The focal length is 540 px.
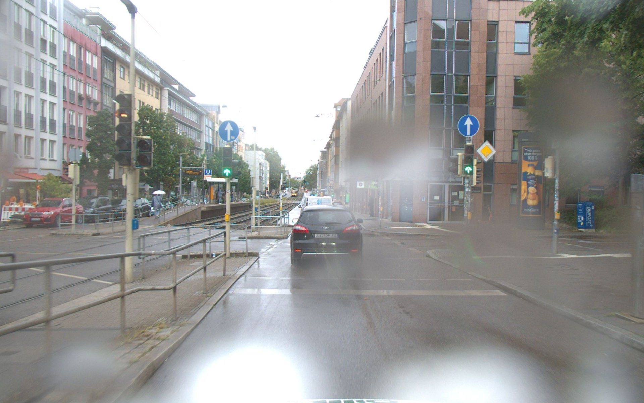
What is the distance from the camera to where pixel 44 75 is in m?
42.7

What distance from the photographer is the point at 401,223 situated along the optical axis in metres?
34.0

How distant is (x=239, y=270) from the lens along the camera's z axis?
12167 millimetres

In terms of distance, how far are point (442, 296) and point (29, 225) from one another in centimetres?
3229

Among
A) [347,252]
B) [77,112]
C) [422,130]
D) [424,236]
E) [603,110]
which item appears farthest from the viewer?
[77,112]

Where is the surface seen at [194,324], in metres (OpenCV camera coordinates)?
(-1.70, 1.54, 6.94)

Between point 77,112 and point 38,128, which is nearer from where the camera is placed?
point 38,128

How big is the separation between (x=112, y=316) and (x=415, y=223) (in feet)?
90.7

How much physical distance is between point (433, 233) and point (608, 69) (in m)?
13.5

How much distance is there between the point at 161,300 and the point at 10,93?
3570 cm

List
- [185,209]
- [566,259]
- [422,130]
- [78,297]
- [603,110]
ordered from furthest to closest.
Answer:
[185,209]
[422,130]
[603,110]
[566,259]
[78,297]

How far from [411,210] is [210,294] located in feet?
90.4

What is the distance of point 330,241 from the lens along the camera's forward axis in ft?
41.2

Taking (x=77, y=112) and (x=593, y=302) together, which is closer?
(x=593, y=302)

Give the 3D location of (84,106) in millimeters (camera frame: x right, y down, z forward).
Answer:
(-22825, -8194, 50972)

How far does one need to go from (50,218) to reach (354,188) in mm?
39867

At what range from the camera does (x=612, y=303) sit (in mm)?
7903

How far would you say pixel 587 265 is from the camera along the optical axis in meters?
12.4

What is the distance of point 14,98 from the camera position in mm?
37842

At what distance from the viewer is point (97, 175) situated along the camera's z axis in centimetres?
5428

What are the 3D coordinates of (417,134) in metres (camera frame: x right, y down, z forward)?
(5.84, -3.94, 34.91)

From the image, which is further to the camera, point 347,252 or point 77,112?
point 77,112

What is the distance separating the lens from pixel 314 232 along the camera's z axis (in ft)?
41.3
